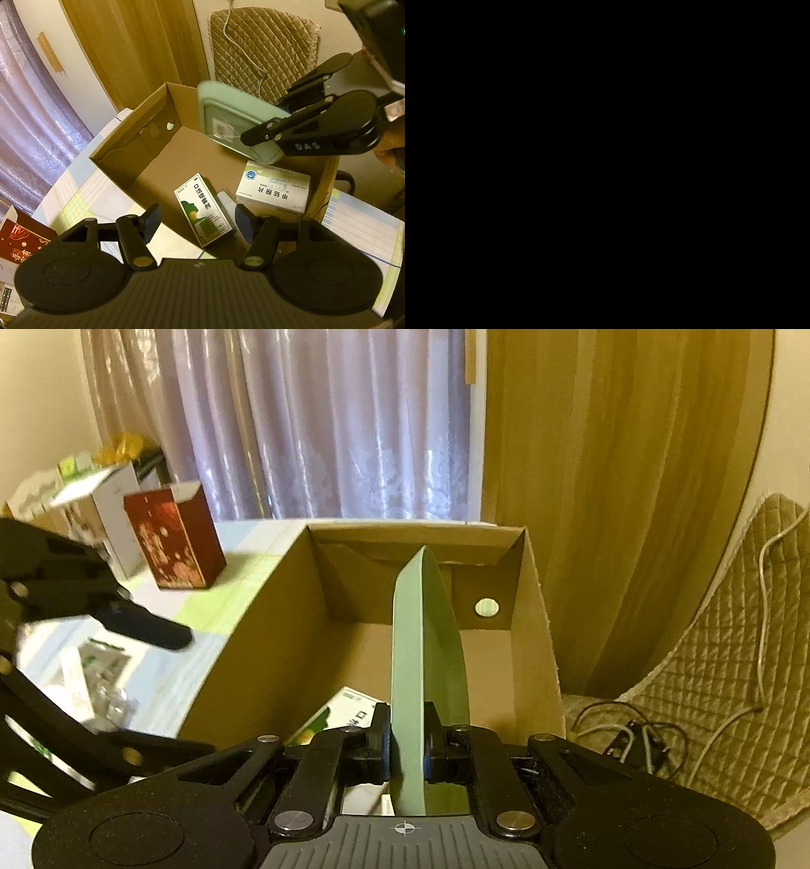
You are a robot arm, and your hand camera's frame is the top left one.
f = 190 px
Of the pale green tray located at (227, 118) and the cardboard box located at (121, 154), the camera is closer to the pale green tray.
The picture puts the green-and-white spray carton located at (202, 210) at a depth of 28.8 centimeters.
Measured in 3D, the distance from the pale green tray located at (227, 118) to the green-and-white spray carton located at (202, 210) is 15.0 centimeters.
